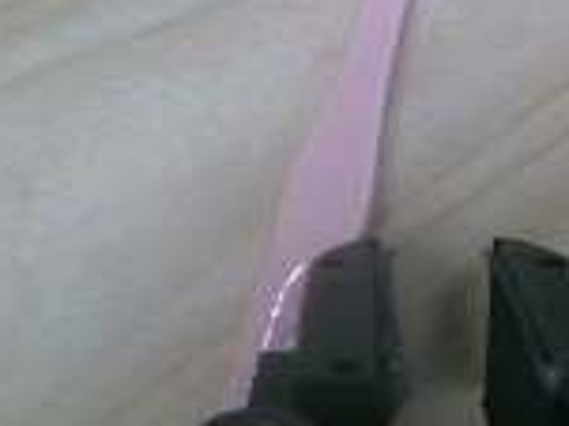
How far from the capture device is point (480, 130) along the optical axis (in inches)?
4.41

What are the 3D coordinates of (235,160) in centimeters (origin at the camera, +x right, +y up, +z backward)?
(-0.6, 0.7, -11.2)

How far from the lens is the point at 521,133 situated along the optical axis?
112 mm

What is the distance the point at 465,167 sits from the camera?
112mm

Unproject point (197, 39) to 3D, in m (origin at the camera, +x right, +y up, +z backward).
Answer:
(-0.011, 0.023, -0.112)

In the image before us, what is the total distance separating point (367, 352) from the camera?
7.0cm

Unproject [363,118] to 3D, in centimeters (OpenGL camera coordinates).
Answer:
(1.1, 1.3, -11.1)

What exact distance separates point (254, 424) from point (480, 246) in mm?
56

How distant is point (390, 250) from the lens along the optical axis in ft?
0.350

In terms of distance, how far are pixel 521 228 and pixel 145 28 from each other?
58mm

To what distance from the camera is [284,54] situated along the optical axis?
11.2 cm

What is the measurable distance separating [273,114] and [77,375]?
4.4 cm

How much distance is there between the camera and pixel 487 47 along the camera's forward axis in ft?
0.368

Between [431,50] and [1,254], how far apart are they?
6.4cm

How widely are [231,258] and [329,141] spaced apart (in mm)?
21

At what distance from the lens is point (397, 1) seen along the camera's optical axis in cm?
11.2

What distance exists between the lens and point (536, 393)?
72mm
